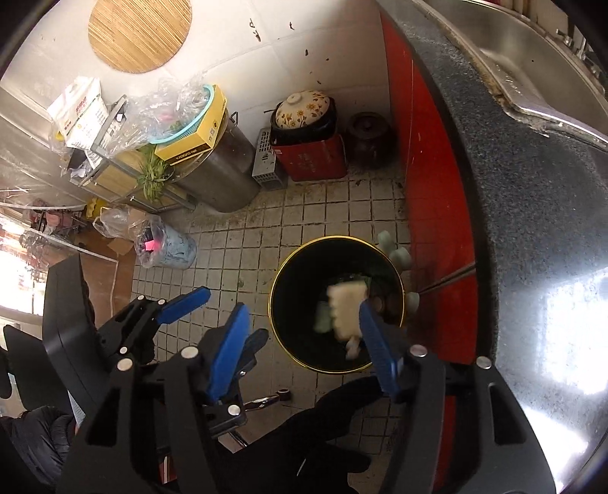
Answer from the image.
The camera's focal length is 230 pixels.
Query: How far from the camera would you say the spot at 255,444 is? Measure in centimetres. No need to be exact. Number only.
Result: 35
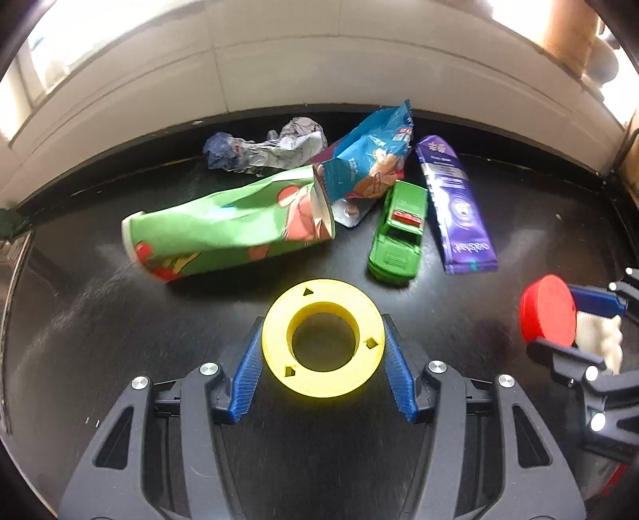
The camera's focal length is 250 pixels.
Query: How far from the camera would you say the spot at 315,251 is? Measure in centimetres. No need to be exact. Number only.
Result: 17
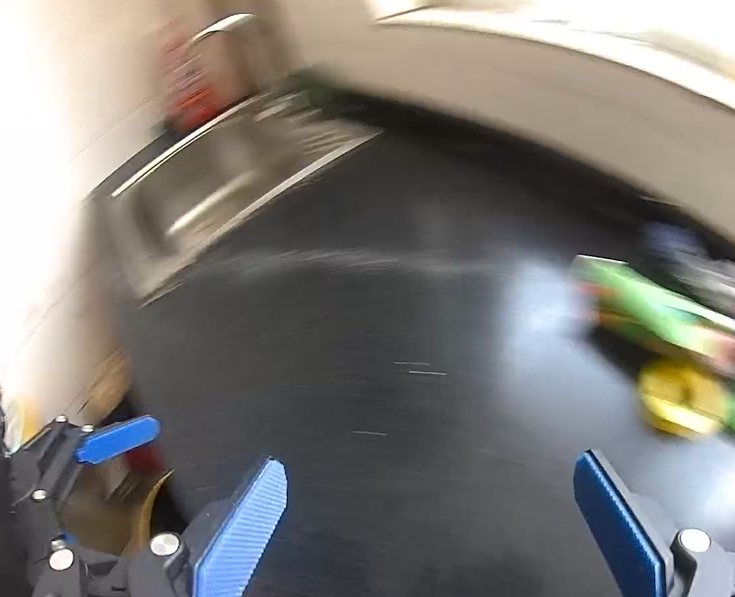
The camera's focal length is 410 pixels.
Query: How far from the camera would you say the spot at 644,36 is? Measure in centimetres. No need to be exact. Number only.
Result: 30
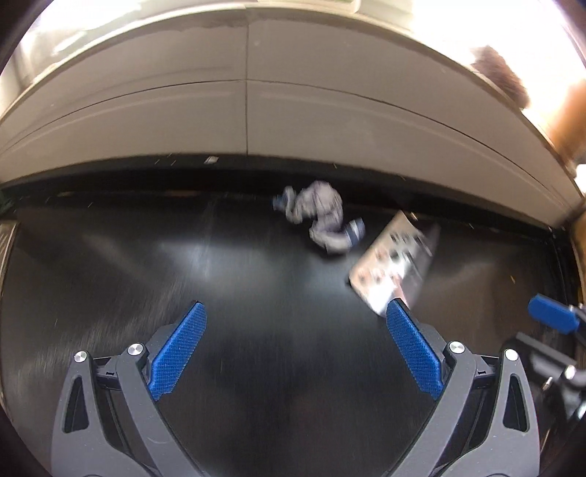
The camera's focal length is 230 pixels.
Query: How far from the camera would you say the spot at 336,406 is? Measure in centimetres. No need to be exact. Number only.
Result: 15
